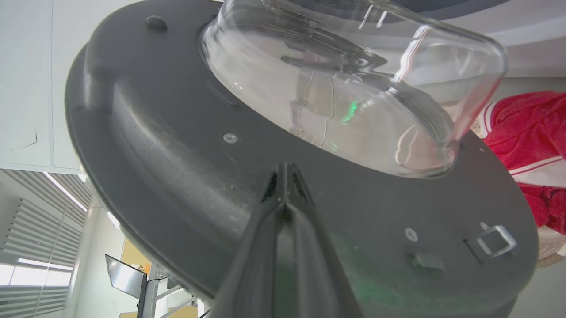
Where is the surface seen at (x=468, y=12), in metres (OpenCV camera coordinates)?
(0.234, -0.180, 0.258)

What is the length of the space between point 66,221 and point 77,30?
3.018 m

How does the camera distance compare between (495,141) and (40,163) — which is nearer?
(495,141)

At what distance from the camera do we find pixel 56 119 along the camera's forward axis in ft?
2.919

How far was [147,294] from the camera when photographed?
1.213 meters

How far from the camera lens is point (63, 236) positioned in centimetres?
266.6

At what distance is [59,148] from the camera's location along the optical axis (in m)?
0.924

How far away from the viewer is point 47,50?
816 millimetres

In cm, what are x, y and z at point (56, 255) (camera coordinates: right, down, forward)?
(-275.1, 122.9, 256.1)

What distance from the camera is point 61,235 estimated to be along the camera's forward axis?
2.630m

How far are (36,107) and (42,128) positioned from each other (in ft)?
0.284

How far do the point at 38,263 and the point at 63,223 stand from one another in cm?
50.2

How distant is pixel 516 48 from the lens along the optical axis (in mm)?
286

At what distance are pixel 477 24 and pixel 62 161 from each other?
4.637 feet

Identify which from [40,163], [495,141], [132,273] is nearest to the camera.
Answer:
[495,141]

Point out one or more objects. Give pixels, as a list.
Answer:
- glass bowl (353, 88)

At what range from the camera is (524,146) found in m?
0.335
